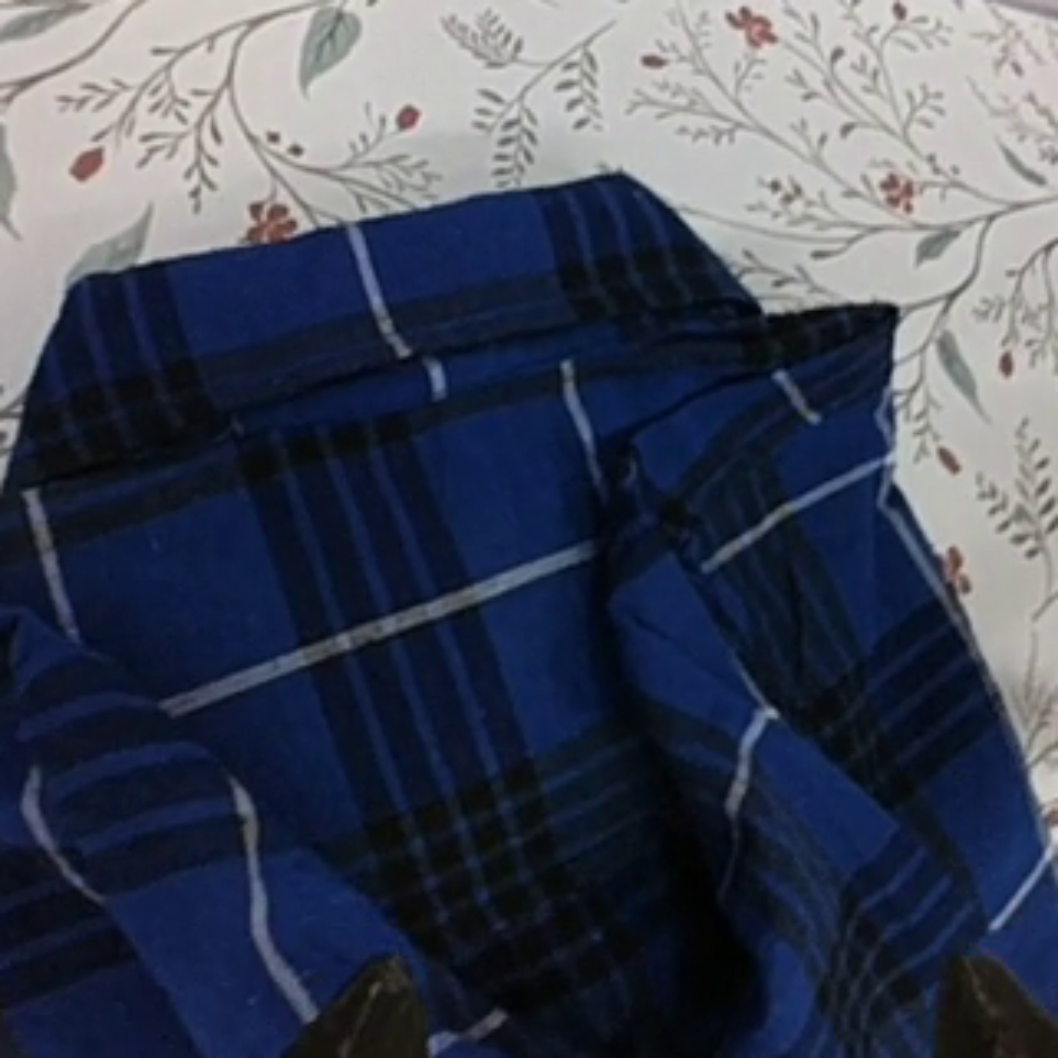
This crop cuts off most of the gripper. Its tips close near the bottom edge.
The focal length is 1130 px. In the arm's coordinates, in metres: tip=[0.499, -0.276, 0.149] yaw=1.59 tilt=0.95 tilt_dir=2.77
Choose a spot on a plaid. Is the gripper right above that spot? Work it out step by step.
Plaid: pixel (443, 594)
Where the gripper would land: (353, 937)
Error right in the image ~ 0.010 m
Error up in the image ~ 0.072 m
Image right, in the arm's axes = (cos(yaw), sin(yaw)) = (cos(1.59), sin(1.59)) = (-0.019, 1.000)
Image up, in the arm's axes = (-sin(yaw), cos(yaw)) = (-1.000, -0.019)
Move = error right * image right + error up * image up = 0.010 * (-0.019, 1.000) + 0.072 * (-1.000, -0.019) = (-0.072, 0.009) m
Target = tip + move = (0.499, -0.276) + (-0.072, 0.009) = (0.427, -0.267) m
Length of the move = sqrt((-0.072)**2 + 0.009**2) = 0.073 m
Lined up (within 0.02 m)? 0.073 >= 0.02, so no
